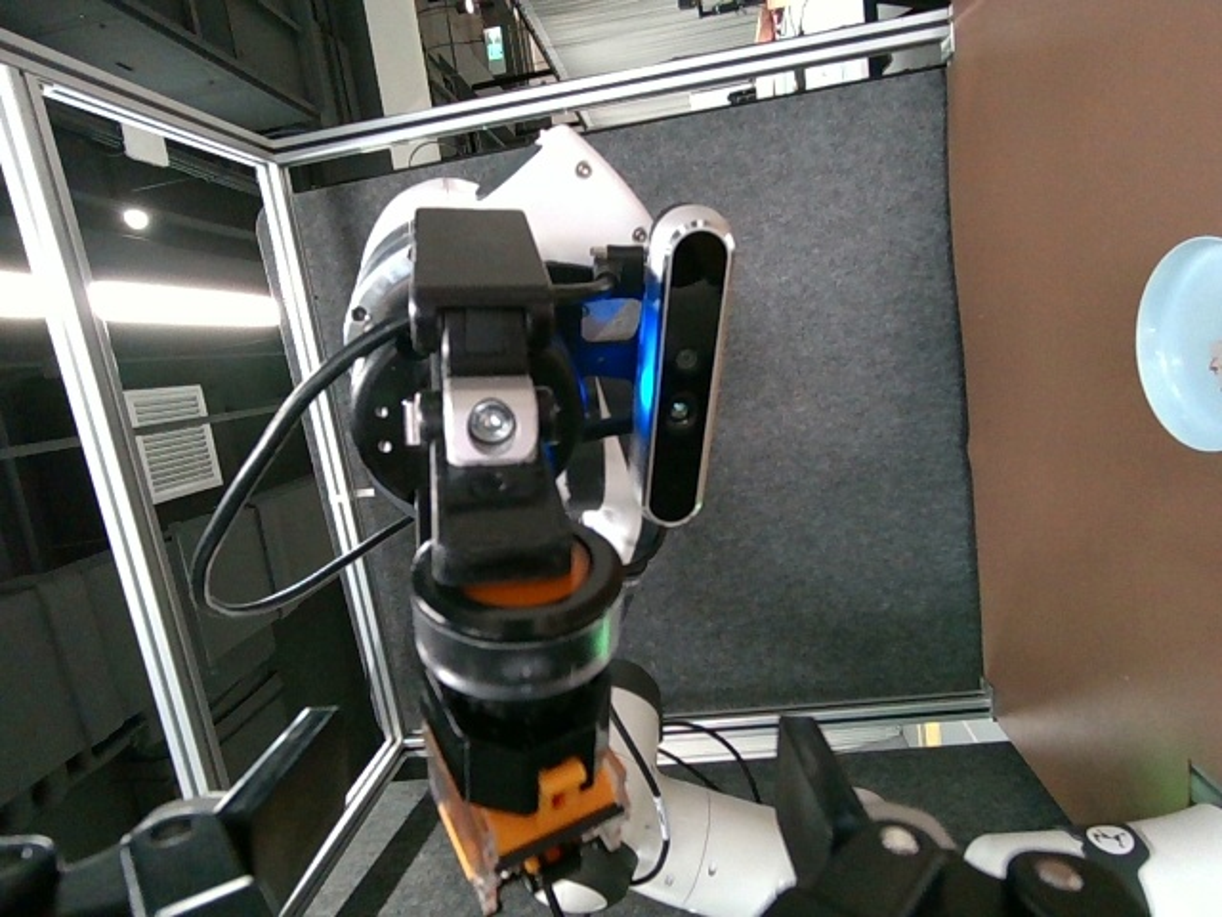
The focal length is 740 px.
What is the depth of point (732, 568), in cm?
145.0
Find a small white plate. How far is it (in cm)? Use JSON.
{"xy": [1180, 300], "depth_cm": 65.7}
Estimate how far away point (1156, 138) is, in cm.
69.2
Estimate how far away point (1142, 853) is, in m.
0.664
